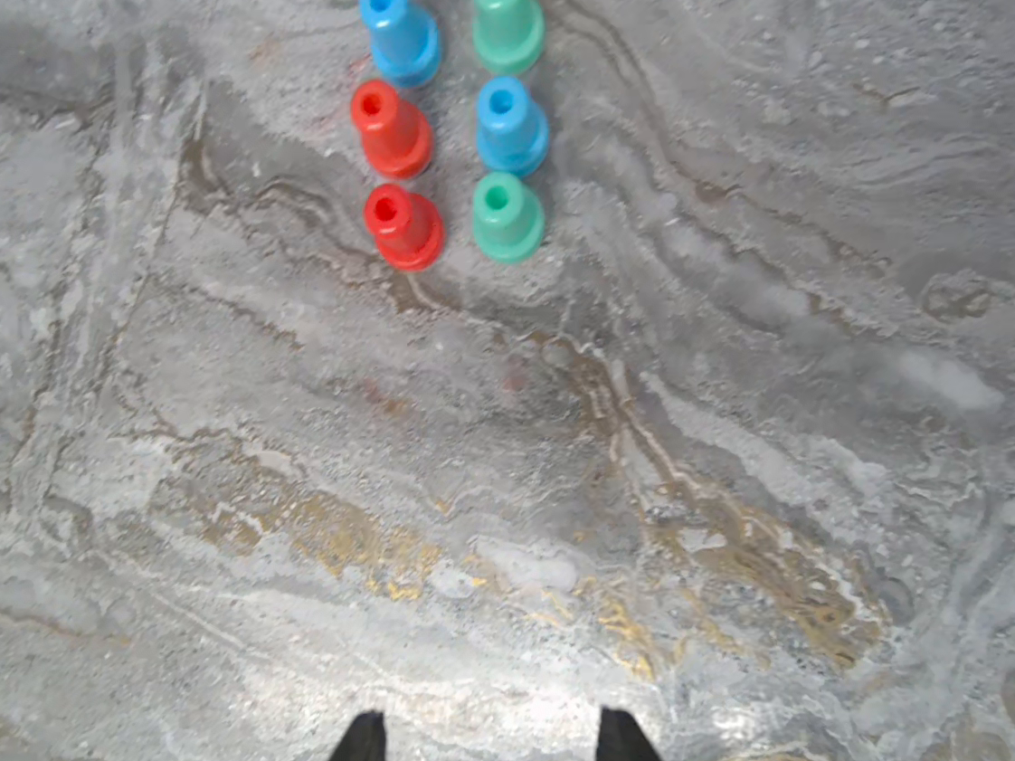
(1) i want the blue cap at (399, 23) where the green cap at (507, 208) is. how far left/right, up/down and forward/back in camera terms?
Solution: Right 3.6 cm, down 6.1 cm, back 1.0 cm
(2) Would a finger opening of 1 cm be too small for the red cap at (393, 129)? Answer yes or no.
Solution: Yes
